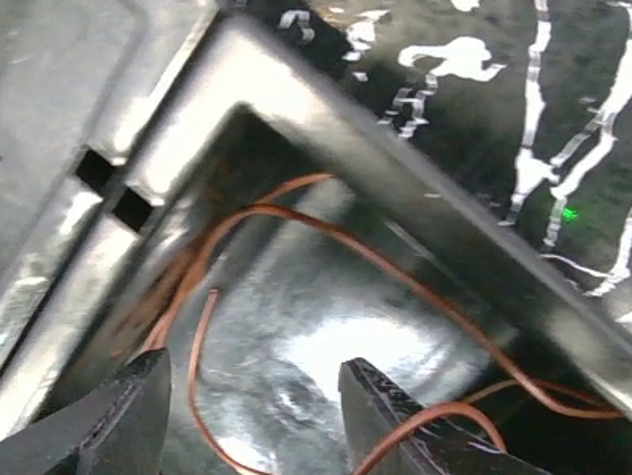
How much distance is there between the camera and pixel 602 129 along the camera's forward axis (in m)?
0.161

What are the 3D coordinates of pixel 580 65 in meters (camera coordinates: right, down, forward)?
(0.063, -0.041, 0.159)

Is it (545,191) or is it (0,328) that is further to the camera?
(545,191)

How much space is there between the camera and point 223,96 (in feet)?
0.307

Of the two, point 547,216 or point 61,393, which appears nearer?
point 61,393

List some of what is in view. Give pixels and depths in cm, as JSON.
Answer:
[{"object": "black tray", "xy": [227, 53], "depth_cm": 9.2}]

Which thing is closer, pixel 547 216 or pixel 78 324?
pixel 78 324

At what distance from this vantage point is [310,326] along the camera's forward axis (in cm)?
18.6

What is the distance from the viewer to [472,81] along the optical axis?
0.164 metres

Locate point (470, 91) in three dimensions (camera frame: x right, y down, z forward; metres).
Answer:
(0.039, -0.037, 0.164)

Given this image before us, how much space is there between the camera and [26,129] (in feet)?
0.610

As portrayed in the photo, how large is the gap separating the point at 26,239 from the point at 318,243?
0.088 meters

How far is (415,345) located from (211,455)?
80 mm

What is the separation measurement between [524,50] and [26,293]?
5.06 inches

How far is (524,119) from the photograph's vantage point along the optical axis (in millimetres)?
164

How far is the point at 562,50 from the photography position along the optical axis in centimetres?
15.9

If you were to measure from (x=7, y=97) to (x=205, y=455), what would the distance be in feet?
0.432

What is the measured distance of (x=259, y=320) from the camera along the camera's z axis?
0.188 meters
